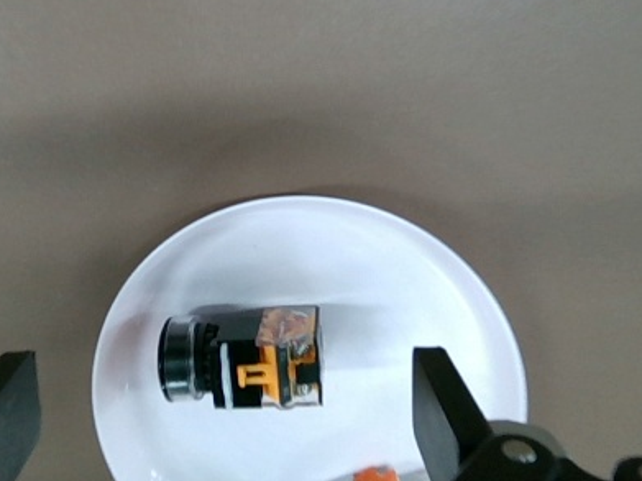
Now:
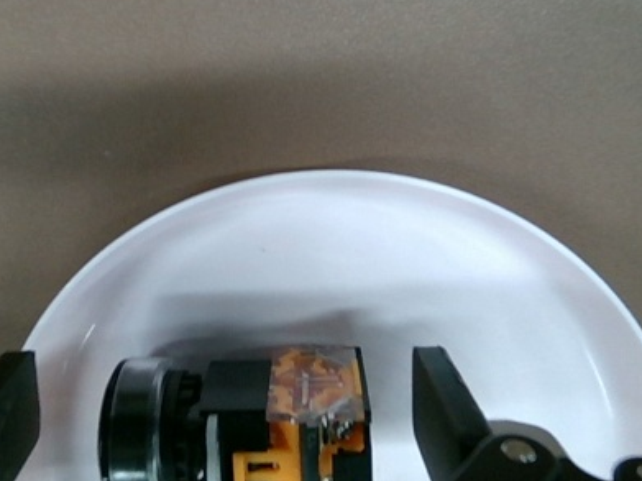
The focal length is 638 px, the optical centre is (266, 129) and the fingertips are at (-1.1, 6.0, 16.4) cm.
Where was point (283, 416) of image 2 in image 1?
[266, 342]
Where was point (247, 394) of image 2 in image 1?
[245, 332]
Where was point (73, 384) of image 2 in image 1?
[139, 335]
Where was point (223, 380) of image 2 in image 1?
[231, 326]
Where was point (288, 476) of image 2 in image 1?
[271, 379]
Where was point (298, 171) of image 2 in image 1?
[275, 196]
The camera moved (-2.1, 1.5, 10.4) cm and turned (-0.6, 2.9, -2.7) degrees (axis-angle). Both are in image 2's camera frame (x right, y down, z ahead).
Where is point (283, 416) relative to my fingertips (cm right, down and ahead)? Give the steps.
Match in image 1: (266, 342)
Lens distortion: small
Without the rotation = (266, 342) rotated by (0.6, -2.9, 2.7) degrees = (224, 334)
Parallax in y = 334 - 416 = -82 px
Pixels from centre = 334 - 129 = 205 px
Depth = (focal length * move down - pixels from centre * move ahead) / parallax = (638 * 1.5 - 205 * 10.4) / (-82) = (957 - 2132) / (-82) = -1175 / (-82) = 14.3 cm
Right of the camera = (x - centre x) * depth / focal length = (283 - 266) * 14.3 / 638 = 0.4 cm
Down from the camera = (y - centre y) * depth / focal length = (416 - 129) * 14.3 / 638 = 6.4 cm
From the fingertips = (right, down, depth) - fingertips = (0.4, 6.4, 14.3) - (-1.1, 6.0, 16.4) = (1.5, 0.4, -2.1) cm
Between the fingers? yes
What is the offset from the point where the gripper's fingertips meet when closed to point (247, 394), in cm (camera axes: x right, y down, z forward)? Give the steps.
Match in image 1: (245, 332)
Lens distortion: small
Without the rotation = (245, 332) rotated by (0.6, -2.9, 2.7) degrees = (203, 323)
Parallax in y = 323 - 394 = -71 px
Pixels from centre = 323 - 129 = 194 px
Depth = (focal length * move down - pixels from centre * move ahead) / parallax = (638 * 1.5 - 194 * 10.4) / (-71) = (957 - 2017.6) / (-71) = -1060.6 / (-71) = 14.9 cm
Right of the camera = (x - centre x) * depth / focal length = (247 - 266) * 14.9 / 638 = -0.4 cm
Down from the camera = (y - centre y) * depth / focal length = (394 - 129) * 14.9 / 638 = 6.2 cm
From the fingertips = (right, down, depth) - fingertips = (-0.4, 6.2, 14.9) - (-1.1, 6.0, 16.4) = (0.7, 0.2, -1.5) cm
Between the fingers? yes
